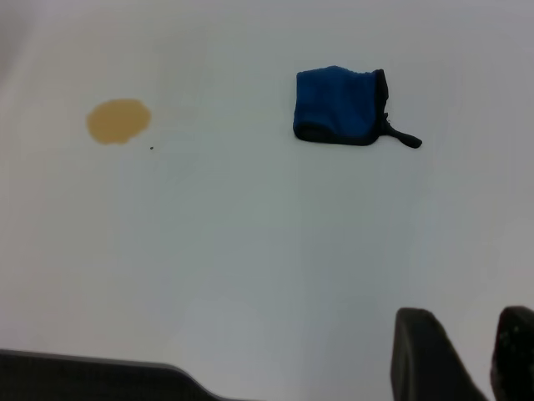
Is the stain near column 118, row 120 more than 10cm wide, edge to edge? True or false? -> false
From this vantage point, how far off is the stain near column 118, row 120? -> 62.0cm
